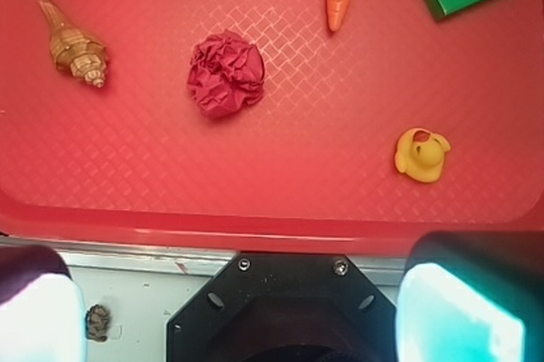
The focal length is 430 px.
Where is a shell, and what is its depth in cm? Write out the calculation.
Pixel: (73, 43)
Opposite edges: (54, 61), (80, 28)
Apparent span = √((80 − 54)² + (61 − 28)²) = 42 px
Physical span ≈ 2.6 cm
Depth = focal length × physical span / apparent span = 430 × 2.6 / 42 = 26.6 cm
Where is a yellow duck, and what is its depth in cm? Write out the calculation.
Pixel: (423, 156)
Opposite edges: (396, 146), (443, 163)
Apparent span = √((443 − 396)² + (163 − 146)²) = 50 px
Physical span ≈ 2.9 cm
Depth = focal length × physical span / apparent span = 430 × 2.9 / 50 = 24.9 cm
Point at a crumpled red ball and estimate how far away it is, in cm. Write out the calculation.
Pixel: (228, 75)
Opposite edges: (190, 91), (260, 55)
Apparent span = √((260 − 190)² + (91 − 55)²) = 79 px
Physical span ≈ 4.5 cm
Depth = focal length × physical span / apparent span = 430 × 4.5 / 79 = 24.5 cm
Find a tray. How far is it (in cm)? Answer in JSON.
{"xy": [260, 178], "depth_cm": 26.5}
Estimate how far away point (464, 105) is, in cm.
26.4
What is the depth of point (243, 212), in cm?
26.4
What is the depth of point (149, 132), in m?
0.270
